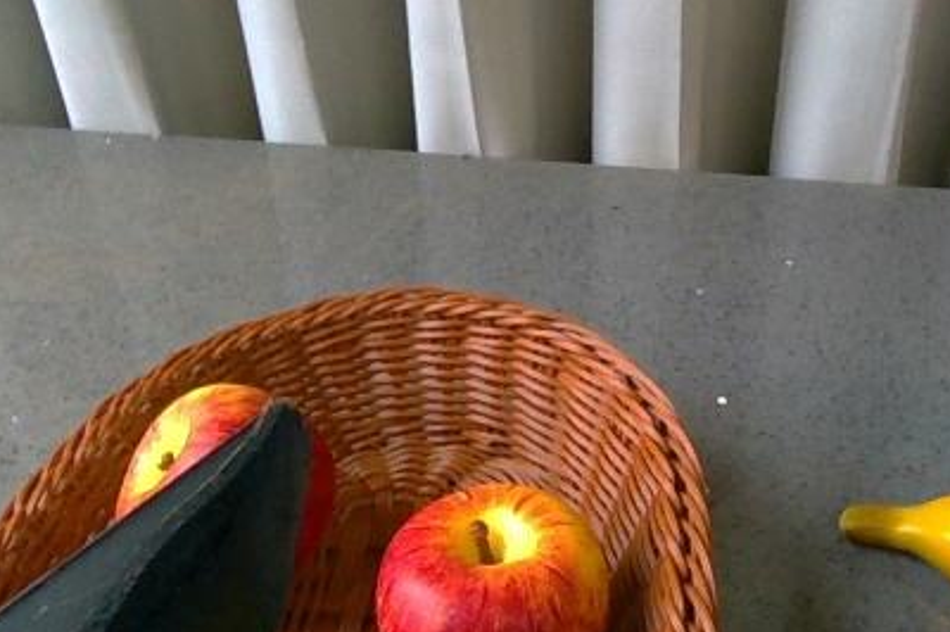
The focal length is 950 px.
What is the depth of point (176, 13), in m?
0.701
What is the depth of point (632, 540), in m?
0.338
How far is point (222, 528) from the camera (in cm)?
8.0
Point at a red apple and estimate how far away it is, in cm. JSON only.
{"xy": [495, 576], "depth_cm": 28.0}
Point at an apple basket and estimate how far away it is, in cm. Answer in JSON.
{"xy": [438, 390], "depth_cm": 43.0}
